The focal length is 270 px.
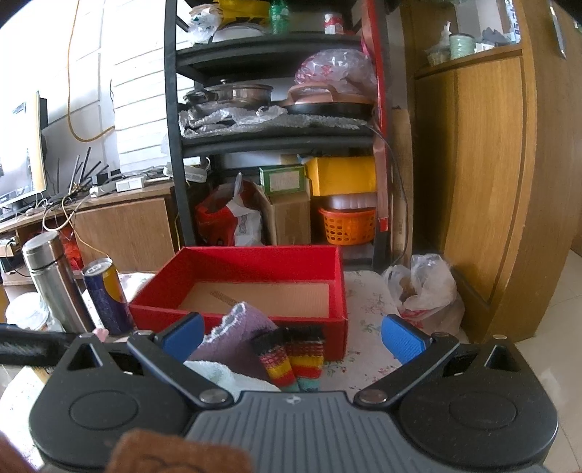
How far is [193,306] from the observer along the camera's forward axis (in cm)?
41.8

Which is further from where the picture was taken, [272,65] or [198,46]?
[272,65]

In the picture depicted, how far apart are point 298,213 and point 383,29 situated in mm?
609

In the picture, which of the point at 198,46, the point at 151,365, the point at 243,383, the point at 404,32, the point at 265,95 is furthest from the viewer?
the point at 404,32

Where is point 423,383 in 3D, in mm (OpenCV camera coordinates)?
(35, 35, 61)

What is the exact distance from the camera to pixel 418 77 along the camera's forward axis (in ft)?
2.573

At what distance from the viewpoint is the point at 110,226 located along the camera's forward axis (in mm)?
719

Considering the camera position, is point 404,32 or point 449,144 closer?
point 449,144

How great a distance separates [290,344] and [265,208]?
25.21 inches

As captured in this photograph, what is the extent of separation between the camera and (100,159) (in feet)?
3.165

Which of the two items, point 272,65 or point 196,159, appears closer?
point 272,65

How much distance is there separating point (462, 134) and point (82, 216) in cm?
120.6

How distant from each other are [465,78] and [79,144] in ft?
5.003

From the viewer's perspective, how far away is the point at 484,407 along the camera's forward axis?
4.3cm

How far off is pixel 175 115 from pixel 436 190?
83.4 centimetres

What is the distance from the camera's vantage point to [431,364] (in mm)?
66

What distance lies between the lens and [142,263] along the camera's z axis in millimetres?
774

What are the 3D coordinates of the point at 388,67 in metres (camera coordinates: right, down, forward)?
(0.243, -0.475, 0.543)

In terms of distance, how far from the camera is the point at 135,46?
2.347 feet

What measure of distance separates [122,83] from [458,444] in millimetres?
1278

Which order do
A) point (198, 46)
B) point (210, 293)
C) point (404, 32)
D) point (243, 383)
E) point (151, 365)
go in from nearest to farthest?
point (151, 365)
point (243, 383)
point (210, 293)
point (198, 46)
point (404, 32)

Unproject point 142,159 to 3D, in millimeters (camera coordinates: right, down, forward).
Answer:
(-616, -381, 938)

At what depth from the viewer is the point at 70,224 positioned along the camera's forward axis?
27.12 inches
